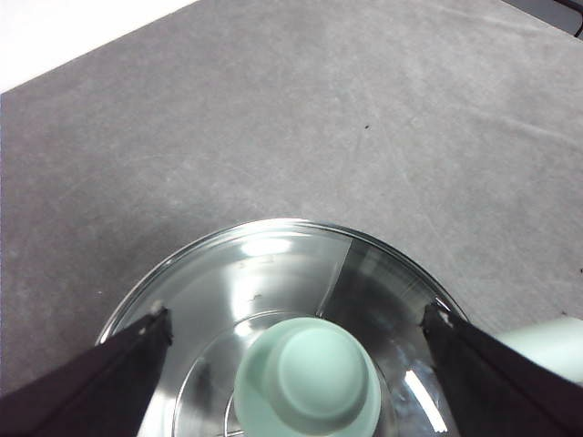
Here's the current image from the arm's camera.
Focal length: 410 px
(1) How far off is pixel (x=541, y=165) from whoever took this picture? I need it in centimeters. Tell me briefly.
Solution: Roughly 44.3 cm from the viewpoint.
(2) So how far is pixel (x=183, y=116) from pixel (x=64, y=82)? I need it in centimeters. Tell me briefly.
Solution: 13.1 cm
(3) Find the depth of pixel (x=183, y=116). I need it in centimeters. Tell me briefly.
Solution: Its depth is about 42.3 cm.
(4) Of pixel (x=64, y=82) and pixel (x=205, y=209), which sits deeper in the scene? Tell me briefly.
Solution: I'd go with pixel (x=64, y=82).
